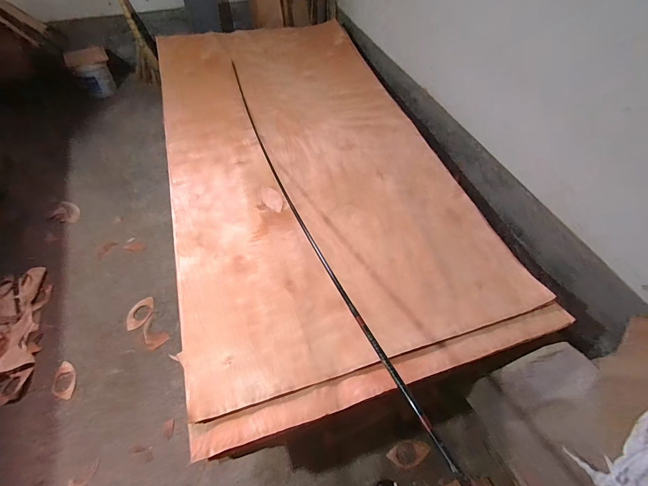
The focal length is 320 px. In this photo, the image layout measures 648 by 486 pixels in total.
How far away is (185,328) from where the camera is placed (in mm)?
1075

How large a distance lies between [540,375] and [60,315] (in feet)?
6.48

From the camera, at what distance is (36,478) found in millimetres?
1142

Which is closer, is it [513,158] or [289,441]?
[289,441]

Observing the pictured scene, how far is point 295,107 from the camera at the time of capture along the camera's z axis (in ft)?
5.87

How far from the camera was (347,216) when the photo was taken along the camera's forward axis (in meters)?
1.38

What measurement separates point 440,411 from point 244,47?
8.337 feet

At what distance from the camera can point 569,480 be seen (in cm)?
90.3

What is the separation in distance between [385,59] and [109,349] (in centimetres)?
261.6

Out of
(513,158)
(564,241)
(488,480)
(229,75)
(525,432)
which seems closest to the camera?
(525,432)

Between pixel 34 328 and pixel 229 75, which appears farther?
pixel 229 75

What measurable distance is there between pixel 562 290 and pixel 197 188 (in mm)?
1685

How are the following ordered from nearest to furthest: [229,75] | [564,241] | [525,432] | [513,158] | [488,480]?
[525,432], [488,480], [564,241], [513,158], [229,75]

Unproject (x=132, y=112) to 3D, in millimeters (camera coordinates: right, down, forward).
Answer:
(-1456, -997, 2406)

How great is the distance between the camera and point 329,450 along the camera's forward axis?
1210 millimetres

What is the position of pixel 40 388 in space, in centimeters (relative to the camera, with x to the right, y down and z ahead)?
(-117.0, 60.1, 130.4)

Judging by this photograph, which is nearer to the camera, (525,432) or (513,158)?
(525,432)

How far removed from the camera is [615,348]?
4.019 feet

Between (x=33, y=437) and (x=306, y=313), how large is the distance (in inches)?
45.71

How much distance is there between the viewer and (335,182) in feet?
4.90

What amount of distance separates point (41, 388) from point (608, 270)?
7.455ft

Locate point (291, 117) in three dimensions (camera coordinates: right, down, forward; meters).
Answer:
(-0.181, -0.701, 1.763)

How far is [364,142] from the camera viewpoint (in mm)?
1682
